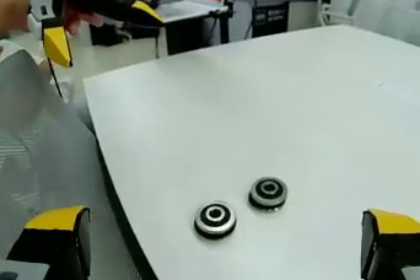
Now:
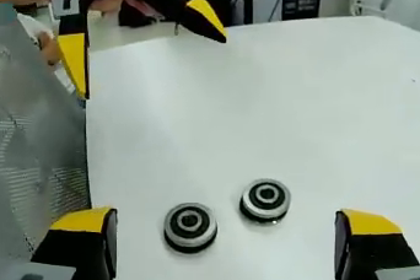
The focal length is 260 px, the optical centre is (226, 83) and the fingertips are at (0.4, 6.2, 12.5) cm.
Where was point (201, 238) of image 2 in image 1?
[225, 226]
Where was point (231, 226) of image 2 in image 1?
[244, 215]
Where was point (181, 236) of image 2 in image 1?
[209, 226]
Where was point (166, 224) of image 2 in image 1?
[196, 217]
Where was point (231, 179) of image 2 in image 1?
[239, 178]
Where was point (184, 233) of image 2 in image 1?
[212, 224]
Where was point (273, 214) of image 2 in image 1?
[275, 202]
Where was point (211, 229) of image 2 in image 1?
[232, 219]
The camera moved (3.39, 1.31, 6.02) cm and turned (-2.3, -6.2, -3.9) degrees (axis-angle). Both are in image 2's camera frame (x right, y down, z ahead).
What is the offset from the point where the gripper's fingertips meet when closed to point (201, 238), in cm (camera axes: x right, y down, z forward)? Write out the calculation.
In image 1: (225, 226)
Lens distortion: significant, but it mostly cancels in the depth
With the camera's turn undone = (225, 226) rotated by (2.3, 6.2, 3.9) degrees = (244, 214)
Shift in x = 244 - 201 = 43 px
Pixels from centre = 244 - 226 = 18 px
Depth = (focal length * move right - pixels from centre * move ahead) / shift = (260 * 3.39 - 18 * 6.02) / 43 = (881.4 - 108.36) / 43 = 773.04 / 43 = 18.0 cm
Right of the camera: about -2.0 cm
Down from the camera: about 12.3 cm
From the fingertips = (right, down, depth) - fingertips = (-2.0, 12.3, 18.0) - (0.4, 6.2, 12.5) = (-2.4, 6.1, 5.5) cm
Would the fingertips close on that exact spot? no
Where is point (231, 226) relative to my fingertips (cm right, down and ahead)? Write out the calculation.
In image 1: (244, 215)
Lens distortion: significant, but it mostly cancels in the depth
With the camera's turn undone = (244, 215) rotated by (2.3, 6.2, 3.9) degrees = (263, 205)
Shift in x = 263 - 231 = 32 px
Pixels from centre = 263 - 226 = 37 px
Depth = (focal length * move right - pixels from centre * move ahead) / shift = (260 * 3.39 - 37 * 6.02) / 32 = (881.4 - 222.74) / 32 = 658.66 / 32 = 20.6 cm
Right of the camera: about 0.4 cm
Down from the camera: about 12.7 cm
From the fingertips = (right, down, depth) - fingertips = (0.4, 12.7, 20.6) - (0.4, 6.2, 12.5) = (0.0, 6.5, 8.1) cm
Would the fingertips close on that exact spot? no
